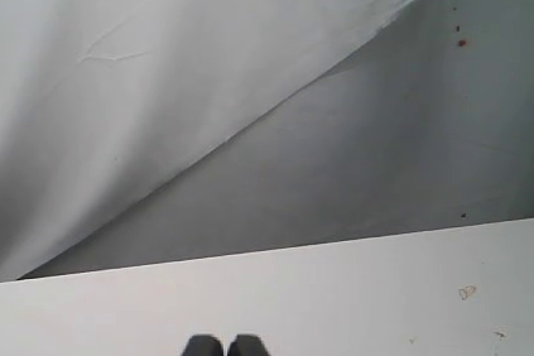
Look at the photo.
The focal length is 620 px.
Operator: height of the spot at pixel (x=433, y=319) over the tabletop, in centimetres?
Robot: 0.0 cm
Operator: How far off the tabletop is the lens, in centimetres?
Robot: 29.4 cm
